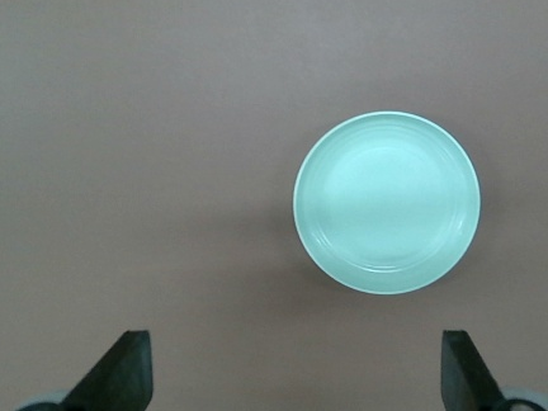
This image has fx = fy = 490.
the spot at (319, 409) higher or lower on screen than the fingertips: lower
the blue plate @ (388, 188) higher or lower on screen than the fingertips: higher
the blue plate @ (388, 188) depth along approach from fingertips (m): 0.377
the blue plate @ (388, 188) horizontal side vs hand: right
